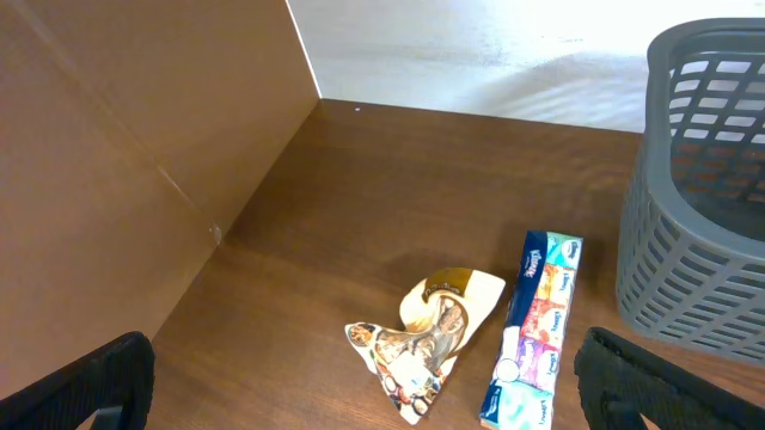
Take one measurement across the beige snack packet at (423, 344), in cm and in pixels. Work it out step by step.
True span ≈ 19.7 cm
Edge pixels: (378, 376), (501, 290)
Span in pixels = √((501 - 378)² + (376 - 290)²) = 150 px
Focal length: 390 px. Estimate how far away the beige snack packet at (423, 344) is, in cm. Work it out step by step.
Depth = focal length · true span / span in pixels = 390 · 19.7 / 150 = 51.2 cm
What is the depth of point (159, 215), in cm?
59.2
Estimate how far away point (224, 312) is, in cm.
62.9
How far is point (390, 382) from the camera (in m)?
0.49
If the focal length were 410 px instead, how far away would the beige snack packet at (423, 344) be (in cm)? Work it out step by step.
Depth = focal length · true span / span in pixels = 410 · 19.7 / 150 = 53.8 cm
